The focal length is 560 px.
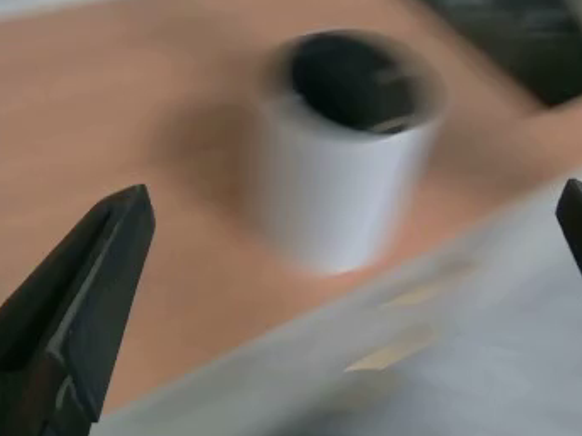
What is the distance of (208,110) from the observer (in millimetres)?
690

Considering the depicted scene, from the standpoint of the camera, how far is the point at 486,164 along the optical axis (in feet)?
2.352

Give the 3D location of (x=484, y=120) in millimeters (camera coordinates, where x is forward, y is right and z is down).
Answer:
(769, 276, -139)

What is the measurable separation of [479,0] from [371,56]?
59.3cm

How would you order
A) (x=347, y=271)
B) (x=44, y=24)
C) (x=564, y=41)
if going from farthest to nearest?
1. (x=564, y=41)
2. (x=44, y=24)
3. (x=347, y=271)

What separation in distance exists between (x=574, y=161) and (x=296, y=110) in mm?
517

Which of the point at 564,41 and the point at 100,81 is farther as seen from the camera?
the point at 564,41

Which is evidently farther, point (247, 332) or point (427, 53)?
point (427, 53)

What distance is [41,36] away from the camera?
2.384 feet

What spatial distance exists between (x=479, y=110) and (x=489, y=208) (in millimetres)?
183

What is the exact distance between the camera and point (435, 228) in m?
0.641

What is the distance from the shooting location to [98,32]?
2.456 feet

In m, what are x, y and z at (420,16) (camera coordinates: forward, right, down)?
(0.895, 0.213, -0.333)

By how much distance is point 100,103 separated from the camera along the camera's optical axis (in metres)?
0.672

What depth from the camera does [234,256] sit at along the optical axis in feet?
1.880

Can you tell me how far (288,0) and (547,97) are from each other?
1.411 feet

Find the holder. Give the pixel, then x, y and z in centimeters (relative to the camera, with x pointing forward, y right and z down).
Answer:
(339, 151), at (41.0, 3.6, -5.0)

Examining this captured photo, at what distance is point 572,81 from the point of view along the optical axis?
2.829ft
